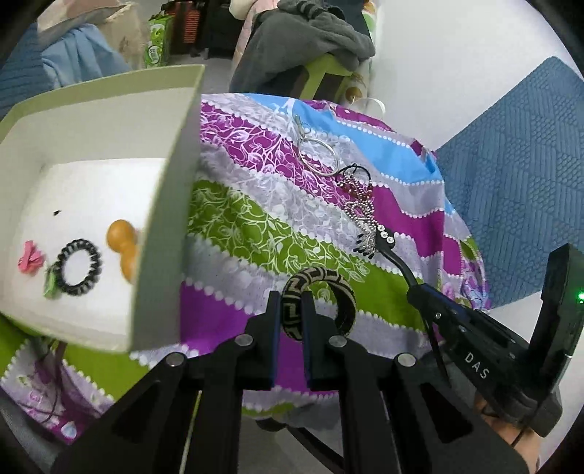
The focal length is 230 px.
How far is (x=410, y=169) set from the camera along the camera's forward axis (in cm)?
31.0

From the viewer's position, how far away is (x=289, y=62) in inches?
18.95

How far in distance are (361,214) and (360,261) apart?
0.064 metres

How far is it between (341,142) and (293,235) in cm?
16.5

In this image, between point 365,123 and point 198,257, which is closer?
point 198,257

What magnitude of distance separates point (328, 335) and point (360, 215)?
0.199m

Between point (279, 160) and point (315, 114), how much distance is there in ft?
0.397

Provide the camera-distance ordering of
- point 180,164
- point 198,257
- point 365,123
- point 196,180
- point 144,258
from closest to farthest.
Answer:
point 144,258
point 180,164
point 198,257
point 196,180
point 365,123

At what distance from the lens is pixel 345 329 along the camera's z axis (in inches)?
5.18

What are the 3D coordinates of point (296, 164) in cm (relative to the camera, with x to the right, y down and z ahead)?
(0.8, -8.6, 24.5)

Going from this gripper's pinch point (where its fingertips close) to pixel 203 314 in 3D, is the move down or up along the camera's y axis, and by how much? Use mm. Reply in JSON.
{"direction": "down", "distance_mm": 20}

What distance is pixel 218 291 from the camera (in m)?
0.163

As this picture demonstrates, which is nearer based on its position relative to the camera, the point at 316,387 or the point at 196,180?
the point at 316,387

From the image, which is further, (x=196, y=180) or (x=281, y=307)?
(x=196, y=180)

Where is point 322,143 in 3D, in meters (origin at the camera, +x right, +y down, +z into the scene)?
(0.047, -0.133, 0.288)

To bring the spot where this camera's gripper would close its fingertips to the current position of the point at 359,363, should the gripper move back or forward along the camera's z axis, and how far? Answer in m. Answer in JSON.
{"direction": "back", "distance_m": 0.064}

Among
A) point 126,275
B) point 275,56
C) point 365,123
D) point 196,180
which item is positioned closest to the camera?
point 126,275

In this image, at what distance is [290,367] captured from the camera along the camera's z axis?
0.153 m

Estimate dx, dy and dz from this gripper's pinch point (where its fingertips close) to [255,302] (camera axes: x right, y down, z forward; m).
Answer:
(-0.026, 0.014, 0.040)

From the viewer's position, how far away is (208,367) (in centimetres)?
6.4

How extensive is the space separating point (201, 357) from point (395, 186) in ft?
1.092

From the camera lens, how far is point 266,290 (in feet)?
0.575

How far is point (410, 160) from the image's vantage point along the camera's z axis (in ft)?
1.010

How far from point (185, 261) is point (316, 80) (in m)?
0.631

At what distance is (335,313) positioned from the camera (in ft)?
0.614

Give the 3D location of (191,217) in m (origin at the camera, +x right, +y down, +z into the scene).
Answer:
(-0.082, -0.019, 0.176)

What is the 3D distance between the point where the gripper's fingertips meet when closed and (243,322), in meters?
0.053
